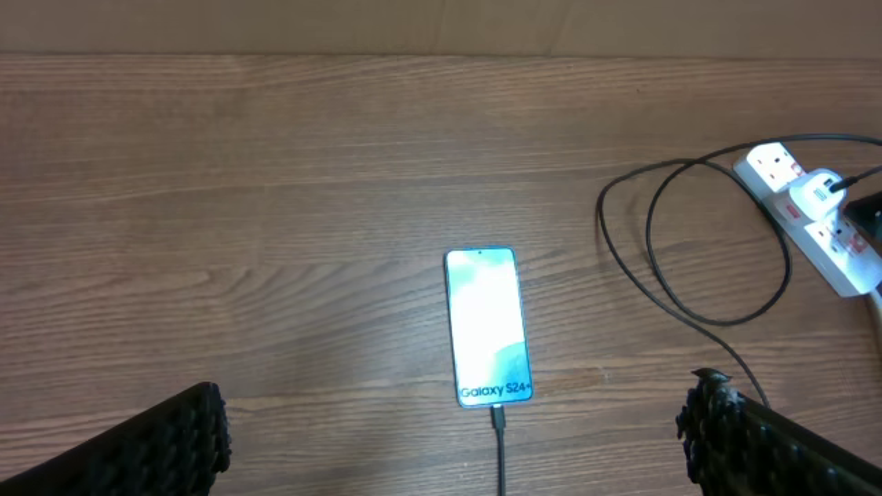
[request] Horizontal alignment with the phone requires moving which way, left or right?
[reply] Right.
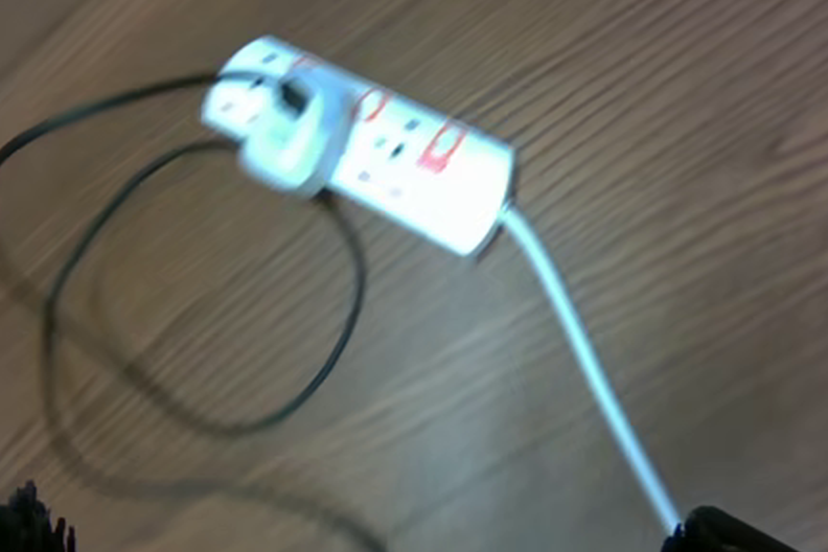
[request] Horizontal alignment with the socket requires moving which way, left or right?
[reply] Right.
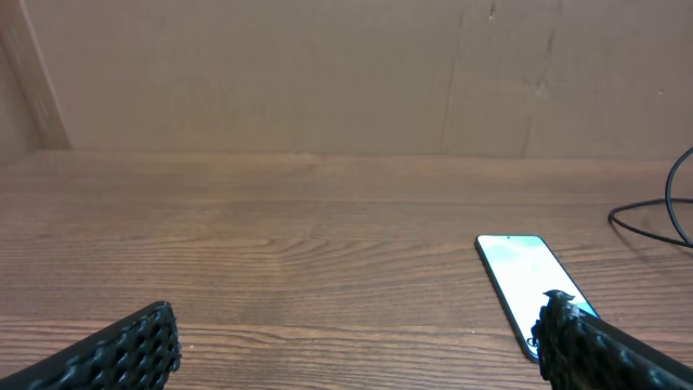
[request] Horizontal alignment with the phone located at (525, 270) requires moving which way, left or right?
[reply] Right.
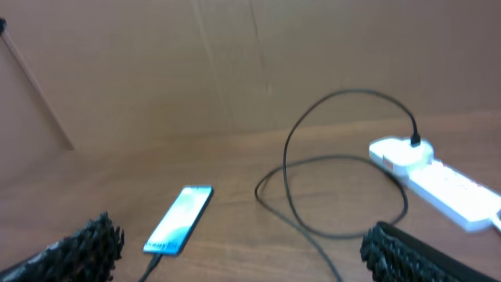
[request] Horizontal alignment with the phone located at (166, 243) requires moving which way, left or right?
[reply] Left.
